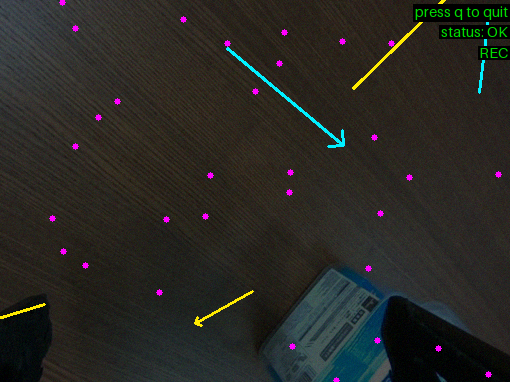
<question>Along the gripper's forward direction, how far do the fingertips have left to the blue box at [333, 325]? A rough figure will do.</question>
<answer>About 5 in.</answer>
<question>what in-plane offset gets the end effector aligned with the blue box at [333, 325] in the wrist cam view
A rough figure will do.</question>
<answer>4 in right and 5 in down.</answer>
